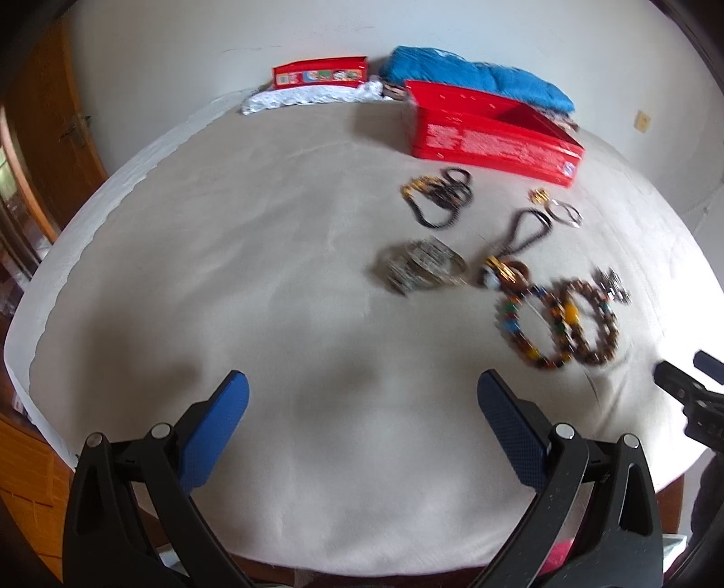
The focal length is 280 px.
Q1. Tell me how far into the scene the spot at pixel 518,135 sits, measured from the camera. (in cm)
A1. 26.0 centimeters

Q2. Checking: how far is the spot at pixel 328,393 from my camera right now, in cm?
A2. 14.7 centimeters

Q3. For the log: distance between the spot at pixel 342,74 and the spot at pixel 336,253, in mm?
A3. 560 millimeters

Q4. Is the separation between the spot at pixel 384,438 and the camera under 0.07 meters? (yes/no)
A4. no

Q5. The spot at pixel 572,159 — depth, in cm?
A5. 26.5 centimeters

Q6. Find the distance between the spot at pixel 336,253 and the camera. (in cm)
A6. 20.8 centimeters

